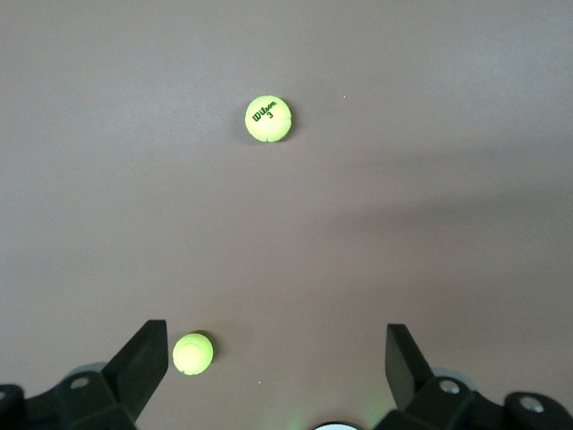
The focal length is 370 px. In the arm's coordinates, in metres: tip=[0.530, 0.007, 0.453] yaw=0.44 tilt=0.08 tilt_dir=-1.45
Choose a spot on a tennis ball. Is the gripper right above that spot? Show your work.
Tennis ball: at (269, 113)
Going straight down, the gripper lands at: (301, 196)
Gap right in the picture ~ -0.042 m
Gap up in the picture ~ 0.131 m
Picture right, in the arm's axes = (cos(yaw), sin(yaw)) = (cos(0.44), sin(0.44)) = (0.905, 0.426)
Picture up, in the arm's axes = (-sin(yaw), cos(yaw)) = (-0.426, 0.905)
Move = gap right * picture right + gap up * picture up = -0.042 * (0.905, 0.426) + 0.131 * (-0.426, 0.905) = (-0.094, 0.101) m
New position = tip + move = (0.530, 0.007) + (-0.094, 0.101) = (0.436, 0.108) m
Distance to move = sqrt((-0.094)**2 + 0.101**2) = 0.138 m
Lined up (within 0.02 m)? 0.138 >= 0.02, so no
